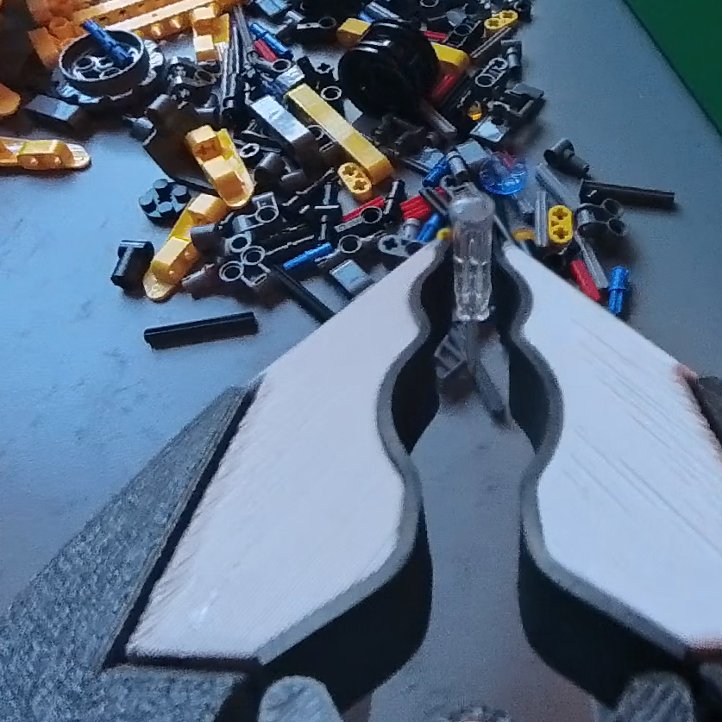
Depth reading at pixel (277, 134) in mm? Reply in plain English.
From the viewpoint of this photo, pixel (277, 134) is 238 millimeters away.
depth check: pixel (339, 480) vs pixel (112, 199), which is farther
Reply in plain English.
Of pixel (339, 480) and pixel (112, 199), the one sitting further away is pixel (112, 199).
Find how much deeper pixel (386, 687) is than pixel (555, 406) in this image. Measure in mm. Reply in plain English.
Measured from the camera, pixel (386, 687) sits behind pixel (555, 406) by 70 millimeters.
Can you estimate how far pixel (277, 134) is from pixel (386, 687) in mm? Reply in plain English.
Between pixel (386, 687) and pixel (277, 134), the distance is 171 millimeters.
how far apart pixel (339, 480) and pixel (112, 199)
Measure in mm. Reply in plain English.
A straight line from pixel (339, 480) to pixel (112, 199) would be 199 millimeters long.
